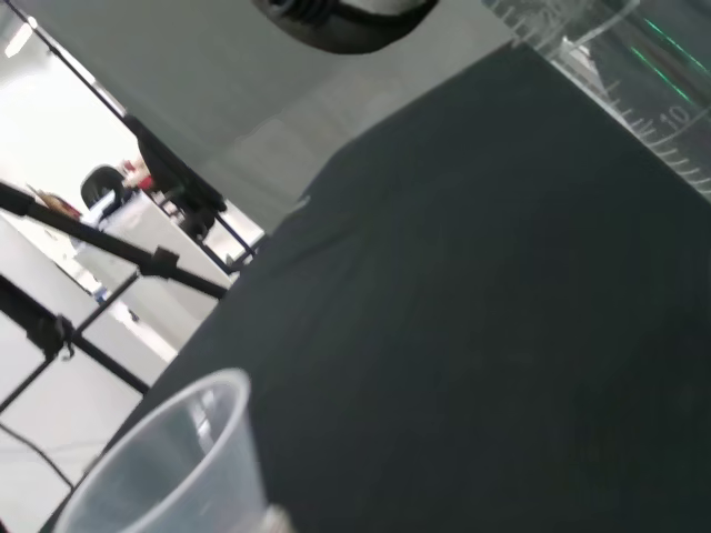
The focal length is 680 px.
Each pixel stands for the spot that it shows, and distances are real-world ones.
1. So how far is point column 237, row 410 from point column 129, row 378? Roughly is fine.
About 104 cm.
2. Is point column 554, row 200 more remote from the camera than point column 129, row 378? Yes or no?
No.
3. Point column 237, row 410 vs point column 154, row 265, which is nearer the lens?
Point column 237, row 410.
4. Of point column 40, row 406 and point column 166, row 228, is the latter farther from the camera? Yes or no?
Yes.
